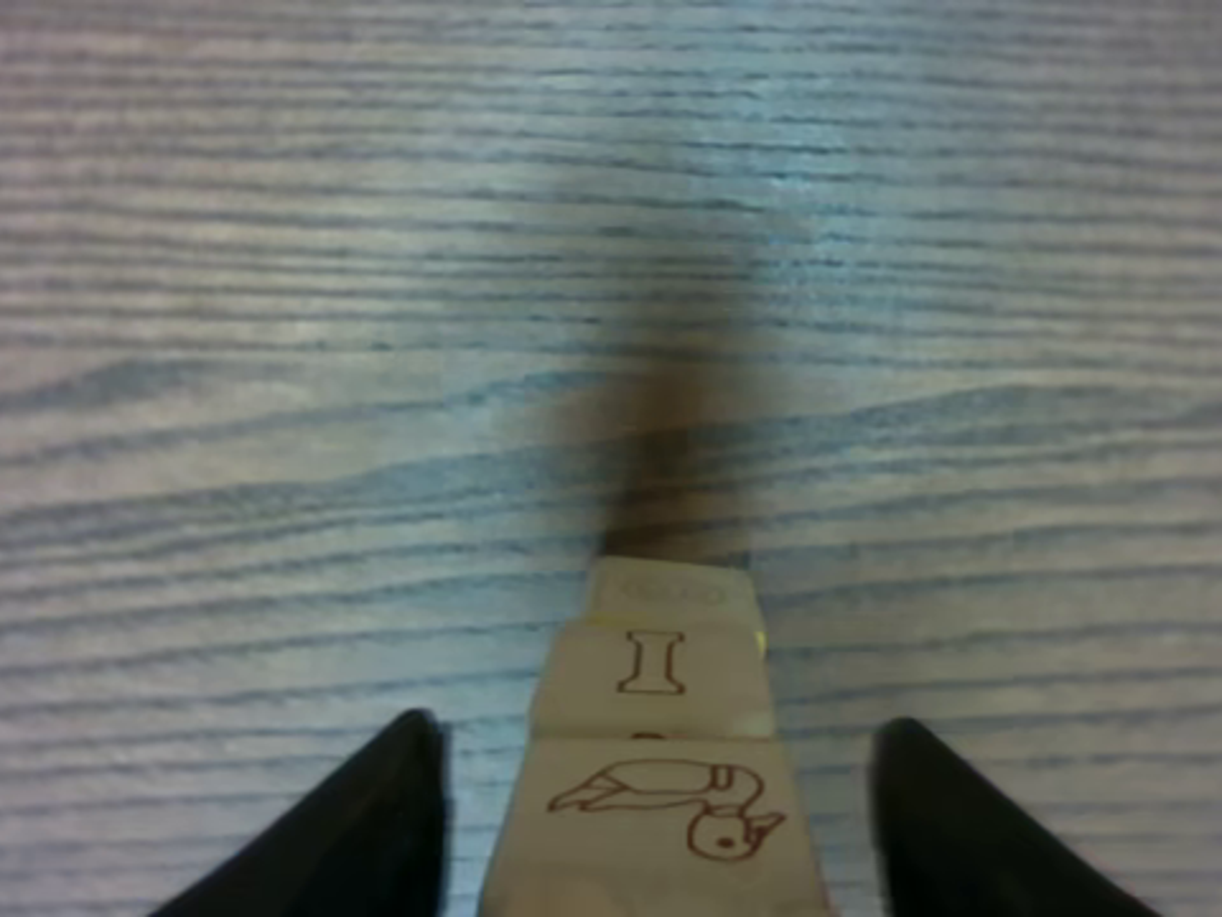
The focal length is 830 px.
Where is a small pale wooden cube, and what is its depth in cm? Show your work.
Pixel: (632, 683)
Edges: (540, 681), (767, 681)
Size in the image = 767 - 540 = 227 px
Actual size ≈ 3.0 cm
Distance = focal length · actual size / size in the image = 830 · 3.0 / 227 = 11.0 cm
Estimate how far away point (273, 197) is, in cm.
14.5
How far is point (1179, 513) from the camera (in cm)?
15.7
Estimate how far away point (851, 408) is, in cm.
15.3
